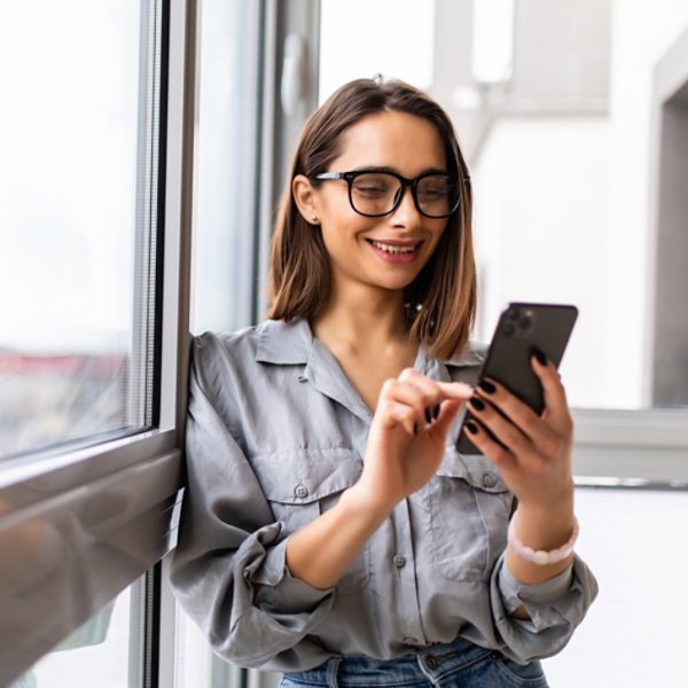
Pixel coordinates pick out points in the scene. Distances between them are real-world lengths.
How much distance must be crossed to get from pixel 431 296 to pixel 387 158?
235 mm

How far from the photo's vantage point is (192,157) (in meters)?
1.39

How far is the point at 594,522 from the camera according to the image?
230 centimetres

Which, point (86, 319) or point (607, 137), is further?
point (607, 137)

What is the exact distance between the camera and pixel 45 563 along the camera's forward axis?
2.79ft

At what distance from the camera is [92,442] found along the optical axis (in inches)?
43.4

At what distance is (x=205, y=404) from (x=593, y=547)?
128cm

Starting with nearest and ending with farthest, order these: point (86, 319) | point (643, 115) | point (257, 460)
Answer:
point (86, 319), point (257, 460), point (643, 115)

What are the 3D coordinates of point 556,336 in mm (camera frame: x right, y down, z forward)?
(227, -8, 1069)

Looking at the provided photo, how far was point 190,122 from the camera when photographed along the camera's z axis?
1369 millimetres

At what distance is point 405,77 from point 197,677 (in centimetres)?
138

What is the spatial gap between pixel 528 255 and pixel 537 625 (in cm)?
115

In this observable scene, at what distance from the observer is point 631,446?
220 centimetres

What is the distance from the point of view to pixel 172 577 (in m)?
1.33

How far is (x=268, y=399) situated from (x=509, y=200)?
111 cm

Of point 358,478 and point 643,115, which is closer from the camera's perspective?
point 358,478

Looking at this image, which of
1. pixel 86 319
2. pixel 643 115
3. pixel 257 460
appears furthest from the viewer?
pixel 643 115

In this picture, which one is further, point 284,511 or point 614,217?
point 614,217

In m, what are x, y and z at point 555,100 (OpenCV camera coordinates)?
(0.48, -0.56, 2.29)

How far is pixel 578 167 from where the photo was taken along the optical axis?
7.54 ft

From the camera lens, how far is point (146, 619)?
4.98 ft

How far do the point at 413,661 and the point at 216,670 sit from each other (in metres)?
0.93

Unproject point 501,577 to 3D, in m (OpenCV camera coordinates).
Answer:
(0.21, 0.31, 1.32)
